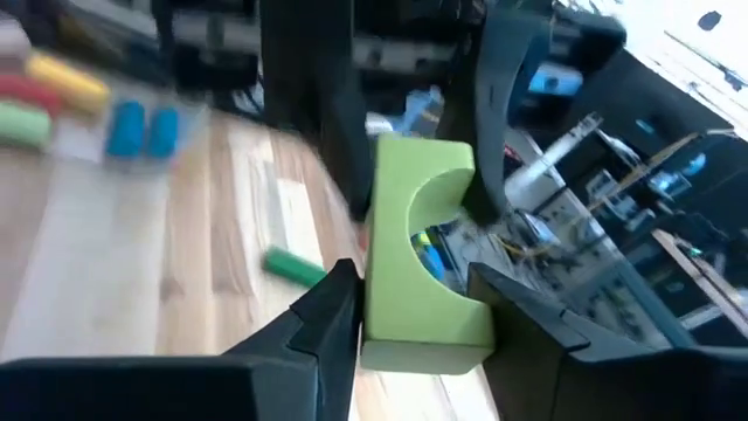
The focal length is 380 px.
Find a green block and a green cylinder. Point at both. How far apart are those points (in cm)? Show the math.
Green block: pixel (427, 325), depth ≈ 8.3 cm
Green cylinder: pixel (25, 121), depth ≈ 31.6 cm
Offset in the image plane ≈ 32.6 cm
Depth offset = 31.6 - 8.3 = 23.3 cm
Straight-line distance = √(offset in the image plane² + depth offset²) = √(32.6² + 23.3²) = 40.1 cm
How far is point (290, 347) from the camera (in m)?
0.061
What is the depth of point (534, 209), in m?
3.440
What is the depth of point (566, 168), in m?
3.225
